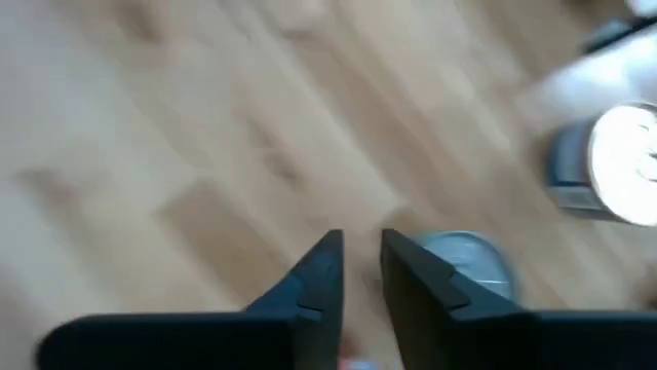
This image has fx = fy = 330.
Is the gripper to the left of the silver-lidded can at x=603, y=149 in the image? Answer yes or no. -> Yes
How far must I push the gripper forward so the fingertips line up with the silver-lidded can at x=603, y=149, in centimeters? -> 12.3 centimeters
